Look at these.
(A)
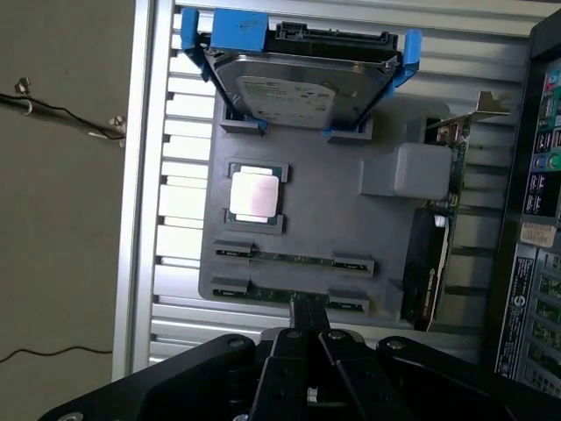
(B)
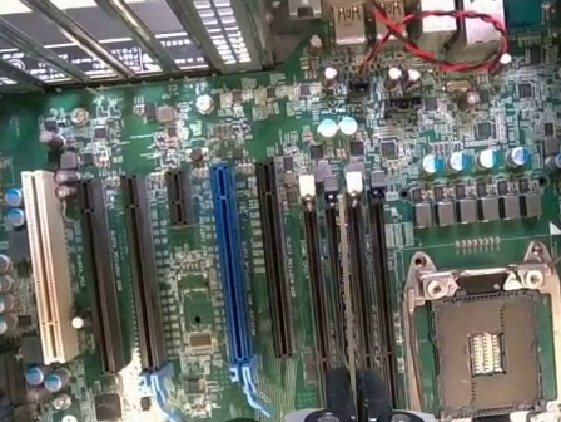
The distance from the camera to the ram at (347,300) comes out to 9.0 inches.
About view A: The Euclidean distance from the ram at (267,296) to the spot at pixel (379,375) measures 9.4 inches.
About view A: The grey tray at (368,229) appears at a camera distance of 12.7 inches.
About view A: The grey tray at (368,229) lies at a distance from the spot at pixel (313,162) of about 3.2 inches.
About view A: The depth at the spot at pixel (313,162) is 12.6 inches.
